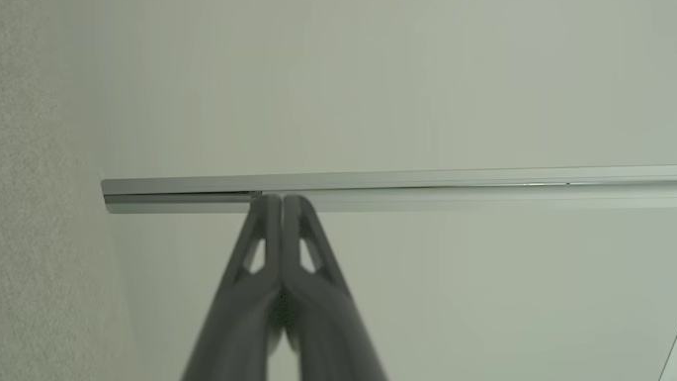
| depth reading for point x=548, y=238 | 83.1 centimetres |
| viewer distance to point x=327, y=162 | 73.9 centimetres |
| point x=629, y=187 depth | 80.4 centimetres |
| closer to camera (point x=622, y=251 vs point x=286, y=149) | point x=286, y=149 |
| range to point x=228, y=188 | 74.7 centimetres |
